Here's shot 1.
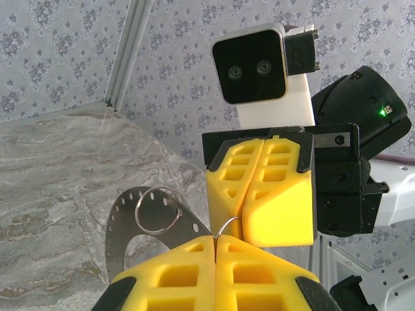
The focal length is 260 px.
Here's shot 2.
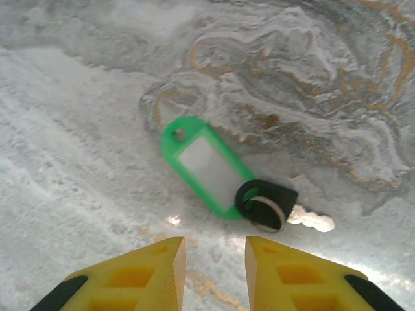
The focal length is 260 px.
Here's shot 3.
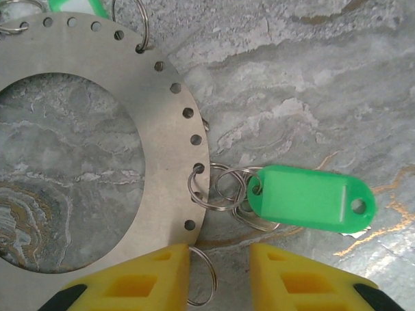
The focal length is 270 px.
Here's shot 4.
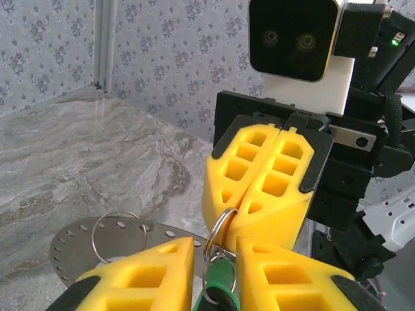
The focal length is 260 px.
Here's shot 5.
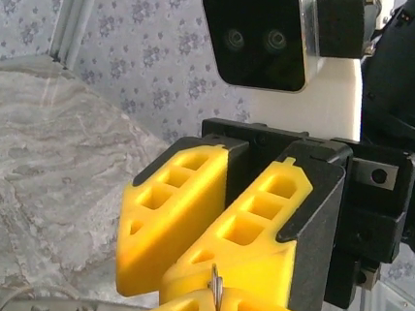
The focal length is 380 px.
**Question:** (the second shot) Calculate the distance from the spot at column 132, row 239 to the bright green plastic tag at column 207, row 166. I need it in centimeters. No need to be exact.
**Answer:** 5 centimeters.

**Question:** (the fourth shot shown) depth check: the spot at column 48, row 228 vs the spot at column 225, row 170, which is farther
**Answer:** The spot at column 48, row 228.

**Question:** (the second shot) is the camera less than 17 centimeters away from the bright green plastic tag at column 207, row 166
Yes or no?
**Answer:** Yes.

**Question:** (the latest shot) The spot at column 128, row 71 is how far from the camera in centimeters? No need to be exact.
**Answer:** 81 centimeters.

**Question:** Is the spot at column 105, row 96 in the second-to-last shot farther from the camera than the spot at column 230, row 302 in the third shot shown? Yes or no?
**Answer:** Yes.

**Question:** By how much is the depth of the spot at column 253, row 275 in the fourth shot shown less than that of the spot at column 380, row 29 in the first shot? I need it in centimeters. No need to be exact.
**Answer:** 47 centimeters.

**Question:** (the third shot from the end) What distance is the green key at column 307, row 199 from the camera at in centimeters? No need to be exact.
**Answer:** 10 centimeters.

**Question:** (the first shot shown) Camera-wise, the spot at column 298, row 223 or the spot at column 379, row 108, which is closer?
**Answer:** The spot at column 298, row 223.

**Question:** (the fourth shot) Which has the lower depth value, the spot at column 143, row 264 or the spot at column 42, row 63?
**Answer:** The spot at column 143, row 264.

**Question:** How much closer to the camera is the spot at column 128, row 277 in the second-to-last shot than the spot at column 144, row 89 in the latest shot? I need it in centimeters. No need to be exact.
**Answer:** 74 centimeters.

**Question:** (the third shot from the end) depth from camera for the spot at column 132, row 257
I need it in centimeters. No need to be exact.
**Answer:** 11 centimeters.

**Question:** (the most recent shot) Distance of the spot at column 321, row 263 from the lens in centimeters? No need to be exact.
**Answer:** 13 centimeters.

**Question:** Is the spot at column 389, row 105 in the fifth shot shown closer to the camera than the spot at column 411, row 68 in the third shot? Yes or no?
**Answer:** No.

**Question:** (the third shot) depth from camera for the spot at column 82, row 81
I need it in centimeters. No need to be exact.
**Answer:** 12 centimeters.

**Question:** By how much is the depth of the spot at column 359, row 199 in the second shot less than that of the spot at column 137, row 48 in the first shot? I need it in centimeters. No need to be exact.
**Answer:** 65 centimeters.

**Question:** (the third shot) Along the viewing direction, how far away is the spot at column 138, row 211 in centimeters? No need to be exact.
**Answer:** 11 centimeters.

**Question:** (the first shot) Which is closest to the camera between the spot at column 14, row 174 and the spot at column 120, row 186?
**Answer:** The spot at column 14, row 174.

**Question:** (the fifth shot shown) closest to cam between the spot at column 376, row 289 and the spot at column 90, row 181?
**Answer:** The spot at column 90, row 181.

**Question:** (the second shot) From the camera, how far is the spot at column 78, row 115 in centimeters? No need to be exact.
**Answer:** 11 centimeters.

